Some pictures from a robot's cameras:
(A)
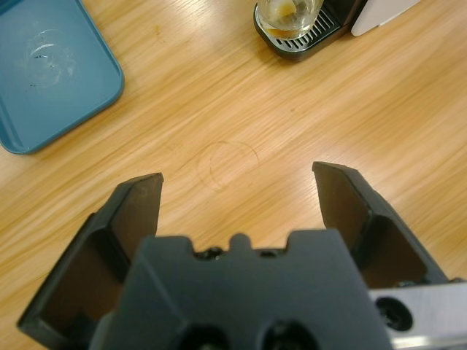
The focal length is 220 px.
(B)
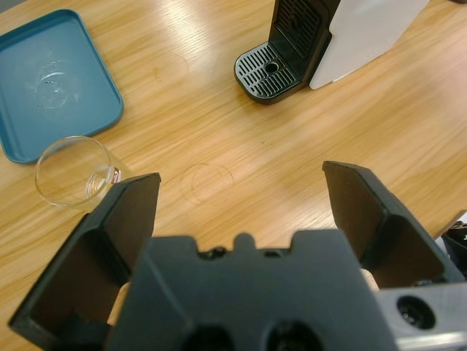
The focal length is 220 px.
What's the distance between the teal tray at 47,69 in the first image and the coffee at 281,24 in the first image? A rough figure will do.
That's roughly 29 centimeters.
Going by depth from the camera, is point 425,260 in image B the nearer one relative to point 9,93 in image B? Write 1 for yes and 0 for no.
1
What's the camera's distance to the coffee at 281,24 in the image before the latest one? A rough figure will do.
Its depth is about 22 centimeters.
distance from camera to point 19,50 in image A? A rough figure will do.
I'd estimate 28 centimeters.
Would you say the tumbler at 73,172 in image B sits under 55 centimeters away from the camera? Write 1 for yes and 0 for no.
1
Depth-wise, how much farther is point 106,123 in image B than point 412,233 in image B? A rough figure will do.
By about 24 centimeters.
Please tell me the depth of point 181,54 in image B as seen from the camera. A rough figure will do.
About 35 centimeters.
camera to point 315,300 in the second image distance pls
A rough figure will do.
It's roughly 4 centimeters from the lens.
